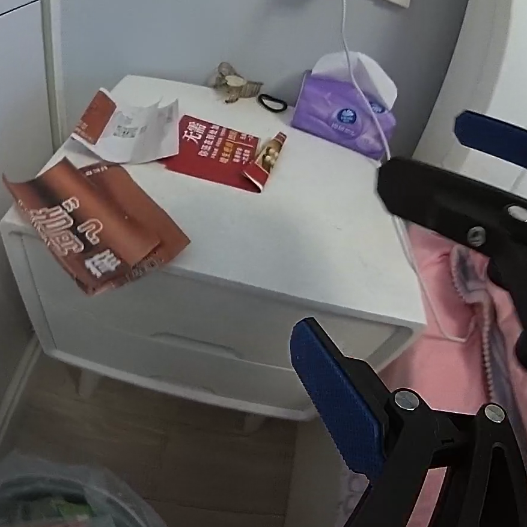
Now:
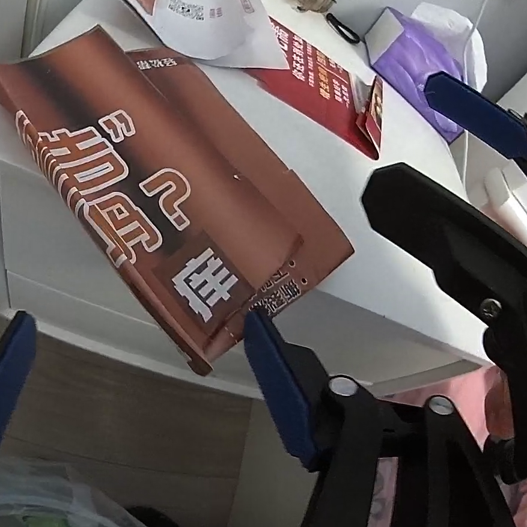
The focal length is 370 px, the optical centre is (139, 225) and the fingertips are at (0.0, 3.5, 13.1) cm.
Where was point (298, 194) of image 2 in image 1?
[162, 220]
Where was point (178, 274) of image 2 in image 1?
[88, 260]
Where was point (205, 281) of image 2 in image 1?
[102, 263]
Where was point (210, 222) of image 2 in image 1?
[110, 239]
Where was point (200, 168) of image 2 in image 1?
[110, 216]
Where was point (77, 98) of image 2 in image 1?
[54, 194]
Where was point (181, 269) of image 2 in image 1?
[90, 258]
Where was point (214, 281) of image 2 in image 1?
[107, 263]
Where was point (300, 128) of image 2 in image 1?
[190, 187]
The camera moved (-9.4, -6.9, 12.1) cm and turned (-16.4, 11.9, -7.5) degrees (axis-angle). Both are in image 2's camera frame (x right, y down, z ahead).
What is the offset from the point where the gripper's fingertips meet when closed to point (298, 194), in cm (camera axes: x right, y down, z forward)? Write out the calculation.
In image 1: (162, 220)
Lens distortion: significant, but it mostly cancels in the depth
Corrected for the turn = (162, 220) rotated by (16.4, -11.9, 7.5) degrees = (91, 108)
Disparity in x = 91 - 298 = -207 px
Pixels from centre = 91 - 139 = -48 px
Depth = (focal length · move right - pixels from centre · move ahead) / disparity = (370 · (-9.4) - (-48) · 12.1) / (-207) = (-3478 - (-580.8)) / (-207) = -2897.2 / (-207) = 14.0 cm
Right of the camera ≈ 6.5 cm
Down from the camera ≈ -1.3 cm
Offset = (right, down, depth) - fingertips = (6.5, -1.3, 14.0) - (0.0, 3.5, 13.1) = (6.5, -4.8, 0.9) cm
Would closing now pinch that exact spot? no
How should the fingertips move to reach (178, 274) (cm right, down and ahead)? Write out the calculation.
In image 1: (88, 260)
Lens distortion: small
Corrected for the turn = (88, 260) rotated by (16.4, -11.9, 7.5) degrees = (7, 139)
Disparity in x = 7 - 178 = -171 px
Pixels from centre = 7 - 139 = -132 px
Depth = (focal length · move right - pixels from centre · move ahead) / disparity = (370 · (-9.4) - (-132) · 12.1) / (-171) = (-3478 - (-1597.2)) / (-171) = -1880.8 / (-171) = 11.0 cm
Right of the camera = (x - centre x) · depth / focal length = (178 - 139) · 11.0 / 370 = 1.2 cm
Down from the camera = (y - centre y) · depth / focal length = (274 - 225) · 11.0 / 370 = 1.5 cm
Offset = (right, down, depth) - fingertips = (1.2, 1.5, 11.0) - (0.0, 3.5, 13.1) = (1.2, -2.0, -2.1) cm
Would closing now pinch that exact spot? no
